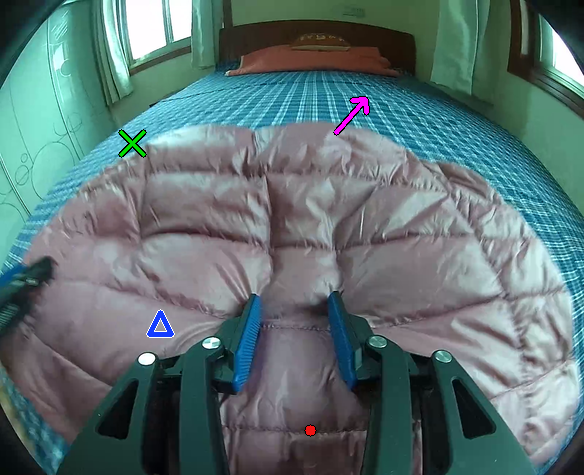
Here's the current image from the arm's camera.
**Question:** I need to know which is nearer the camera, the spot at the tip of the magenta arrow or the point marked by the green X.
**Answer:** the point marked by the green X

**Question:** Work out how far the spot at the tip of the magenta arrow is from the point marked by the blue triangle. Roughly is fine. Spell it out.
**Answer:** sixty-seven centimetres

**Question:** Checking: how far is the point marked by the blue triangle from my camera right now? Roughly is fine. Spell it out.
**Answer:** ten centimetres

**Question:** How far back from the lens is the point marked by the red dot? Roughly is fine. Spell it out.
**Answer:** eight centimetres

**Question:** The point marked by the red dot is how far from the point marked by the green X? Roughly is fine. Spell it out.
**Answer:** sixty-three centimetres

